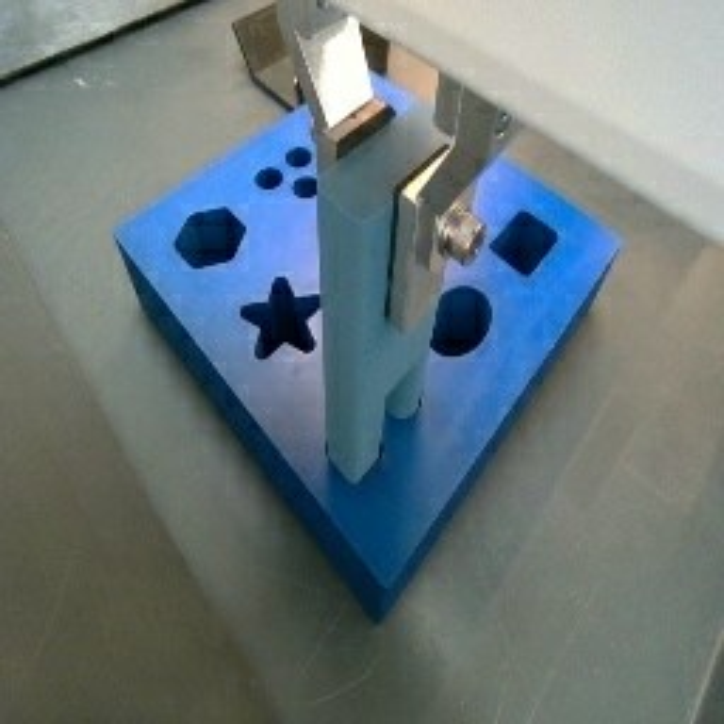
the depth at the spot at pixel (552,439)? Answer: around 27.3 centimeters
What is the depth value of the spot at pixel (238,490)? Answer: around 25.2 centimeters
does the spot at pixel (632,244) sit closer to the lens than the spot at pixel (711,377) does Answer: no
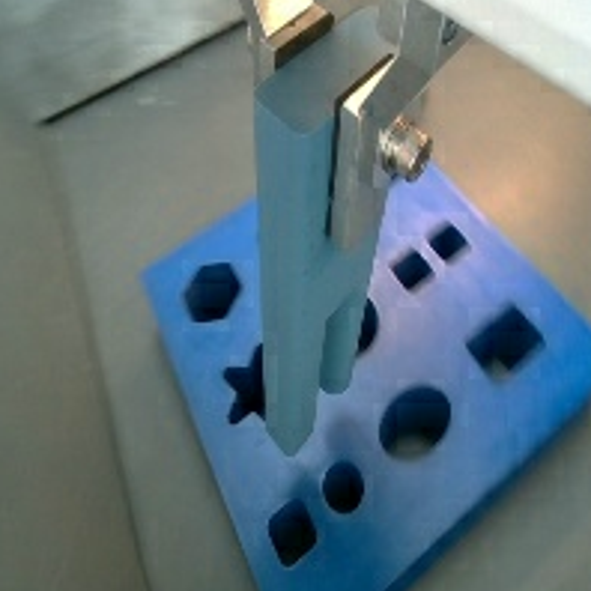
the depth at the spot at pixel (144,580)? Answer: around 29.8 centimeters
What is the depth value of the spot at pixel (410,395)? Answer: around 28.9 centimeters
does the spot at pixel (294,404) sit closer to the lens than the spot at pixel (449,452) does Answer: yes
